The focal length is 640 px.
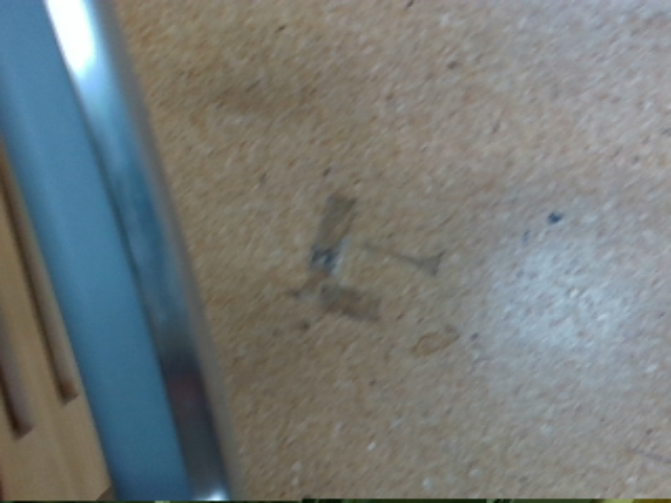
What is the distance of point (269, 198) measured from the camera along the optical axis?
9.32 inches

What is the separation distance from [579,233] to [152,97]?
0.159 meters

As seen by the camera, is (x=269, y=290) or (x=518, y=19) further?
(x=269, y=290)

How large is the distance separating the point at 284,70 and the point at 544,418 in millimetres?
154

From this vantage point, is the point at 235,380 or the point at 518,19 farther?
the point at 235,380

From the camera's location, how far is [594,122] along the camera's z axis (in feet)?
0.663

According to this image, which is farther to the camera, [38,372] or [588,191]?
[38,372]

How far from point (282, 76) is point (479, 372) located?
12.7 centimetres

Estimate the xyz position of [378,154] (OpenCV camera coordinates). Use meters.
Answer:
(0.011, -0.033, 0.222)

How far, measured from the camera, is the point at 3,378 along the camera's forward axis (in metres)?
0.230

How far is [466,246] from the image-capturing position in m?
0.222

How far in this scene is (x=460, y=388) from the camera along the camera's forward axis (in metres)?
0.236

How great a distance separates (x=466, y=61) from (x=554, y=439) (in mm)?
136

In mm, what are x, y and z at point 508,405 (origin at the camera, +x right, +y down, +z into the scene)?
(59, 56, 233)

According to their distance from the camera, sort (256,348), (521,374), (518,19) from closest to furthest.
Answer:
(518,19), (521,374), (256,348)

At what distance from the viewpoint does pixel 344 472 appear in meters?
0.258

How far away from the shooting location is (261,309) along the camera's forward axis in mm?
249

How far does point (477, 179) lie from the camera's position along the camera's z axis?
21.6cm

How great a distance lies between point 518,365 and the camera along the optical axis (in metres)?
0.228

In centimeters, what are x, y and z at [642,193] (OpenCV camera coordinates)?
(9.3, -1.8, 20.4)

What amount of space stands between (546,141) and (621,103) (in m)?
0.024

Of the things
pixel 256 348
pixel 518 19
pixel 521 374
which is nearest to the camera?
pixel 518 19

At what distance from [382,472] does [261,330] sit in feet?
0.242
